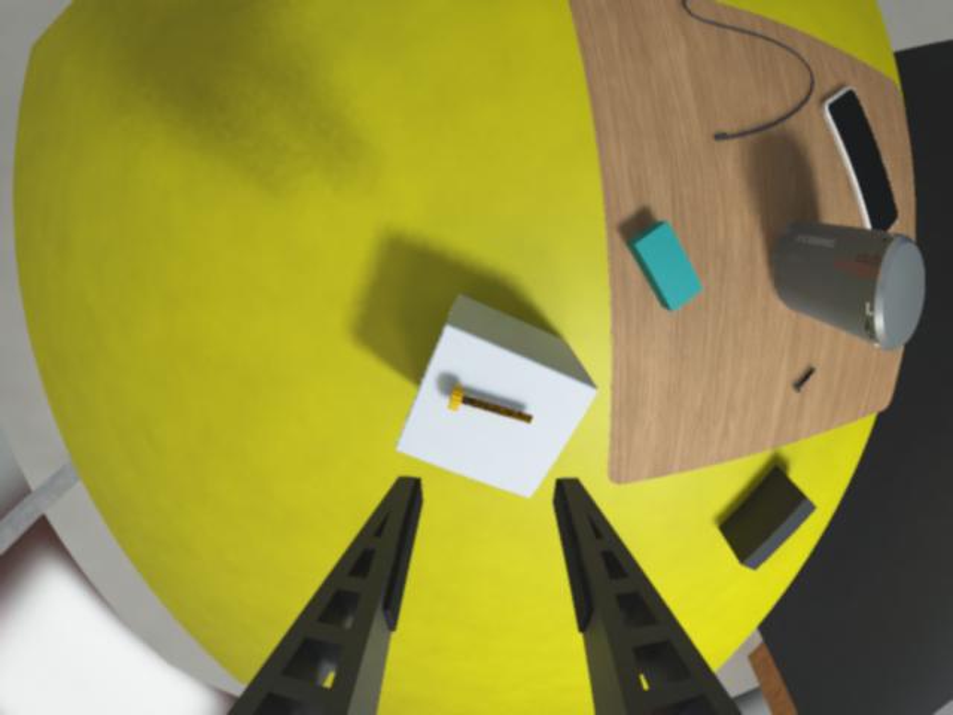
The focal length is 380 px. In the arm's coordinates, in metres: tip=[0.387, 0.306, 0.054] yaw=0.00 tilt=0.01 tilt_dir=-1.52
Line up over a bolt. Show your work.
Bolt: at (486, 405)
Spot straight below the gripper: (487, 369)
Error right in the image ≈ 0.000 m
Error up in the image ≈ -0.015 m
Image right, in the arm's axes = (cos(yaw), sin(yaw)) = (cos(0.00), sin(0.00)) = (1.000, 0.000)
Image up, in the arm's axes = (-sin(yaw), cos(yaw)) = (0.000, 1.000)
Move = error right × image right + error up × image up = 0.000 × (1.000, 0.000) + (-0.015) × (0.000, 1.000) = (0.000, -0.015) m
Target = tip + move = (0.387, 0.306) + (0.000, -0.015) = (0.387, 0.291) m
Distance to move = √(0.000² + (-0.015)²) = 0.015 m
Lined up to begin with (within 0.02 m)? 0.015 < 0.02, so yes
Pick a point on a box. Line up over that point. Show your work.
Box: at (501, 380)
Spot straight below the gripper: (487, 369)
Error right in the image ≈ 0.006 m
Error up in the image ≈ -0.006 m
Image right, in the arm's axes = (cos(yaw), sin(yaw)) = (cos(0.00), sin(0.00)) = (1.000, 0.000)
Image up, in the arm's axes = (-sin(yaw), cos(yaw)) = (0.000, 1.000)
Move = error right × image right + error up × image up = 0.006 × (1.000, 0.000) + (-0.006) × (0.000, 1.000) = (0.006, -0.006) m
Target = tip + move = (0.387, 0.306) + (0.006, -0.006) = (0.393, 0.300) m
Distance to move = √(0.006² + (-0.006)²) = 0.008 m
Lined up to begin with (within 0.02 m)? 0.008 < 0.02, so yes
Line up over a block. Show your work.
Block: at (664, 265)
Spot straight below the gripper: (487, 369)
Error right in the image ≈ 0.111 m
Error up in the image ≈ 0.046 m
Image right, in the arm's axes = (cos(yaw), sin(yaw)) = (cos(0.00), sin(0.00)) = (1.000, 0.000)
Image up, in the arm's axes = (-sin(yaw), cos(yaw)) = (0.000, 1.000)
Move = error right × image right + error up × image up = 0.111 × (1.000, 0.000) + 0.046 × (0.000, 1.000) = (0.111, 0.046) m
Target = tip + move = (0.387, 0.306) + (0.111, 0.046) = (0.498, 0.352) m
Distance to move = √(0.111² + 0.046²) = 0.120 m
Lined up to begin with (within 0.02 m)? 0.120 ≥ 0.02, so no
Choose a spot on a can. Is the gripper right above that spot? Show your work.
Can: at (852, 280)
Spot straight below the gripper: (487, 369)
Error right in the image ≈ 0.218 m
Error up in the image ≈ 0.059 m
Image right, in the arm's axes = (cos(yaw), sin(yaw)) = (cos(0.00), sin(0.00)) = (1.000, 0.000)
Image up, in the arm's axes = (-sin(yaw), cos(yaw)) = (0.000, 1.000)
Move = error right × image right + error up × image up = 0.218 × (1.000, 0.000) + 0.059 × (0.000, 1.000) = (0.218, 0.059) m
Target = tip + move = (0.387, 0.306) + (0.218, 0.059) = (0.605, 0.365) m
Distance to move = √(0.218² + 0.059²) = 0.226 m
Lined up (within 0.02 m)? 0.226 ≥ 0.02, so no
